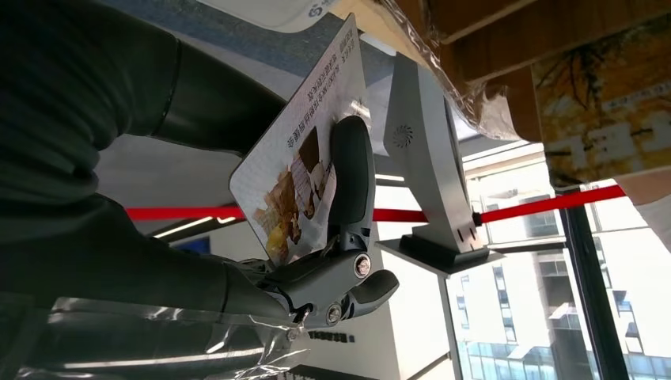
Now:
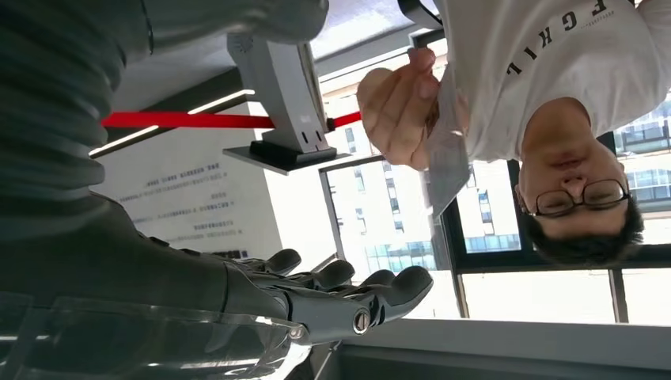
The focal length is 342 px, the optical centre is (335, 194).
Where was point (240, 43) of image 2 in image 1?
[397, 139]
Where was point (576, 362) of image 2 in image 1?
out of view
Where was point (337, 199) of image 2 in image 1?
[453, 291]
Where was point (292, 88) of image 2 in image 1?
[447, 183]
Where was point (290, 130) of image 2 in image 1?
[447, 227]
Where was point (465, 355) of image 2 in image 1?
out of view
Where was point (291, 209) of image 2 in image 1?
[405, 297]
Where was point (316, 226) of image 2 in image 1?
[429, 318]
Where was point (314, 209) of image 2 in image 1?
[428, 299]
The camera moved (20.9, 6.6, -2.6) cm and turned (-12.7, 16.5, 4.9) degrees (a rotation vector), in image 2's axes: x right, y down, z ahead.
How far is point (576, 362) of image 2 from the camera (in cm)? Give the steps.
In image 1: out of view, so can't triangulate
Estimated depth: about 301.4 cm
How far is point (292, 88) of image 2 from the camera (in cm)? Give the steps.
In image 1: (447, 183)
Lens distortion: small
With the camera's turn undone = (447, 183) rotated by (12.7, -16.5, -4.9) degrees = (342, 102)
Shift in x = 342 - 292 = 50 px
Pixels from centre = 342 - 335 = 7 px
Depth = (focal length * move right - pixels from centre * move ahead) / shift = (342 * 20.9 - 7 * (-2.6)) / 50 = (7147.8 - (-18.2)) / 50 = 7166 / 50 = 143.3 cm
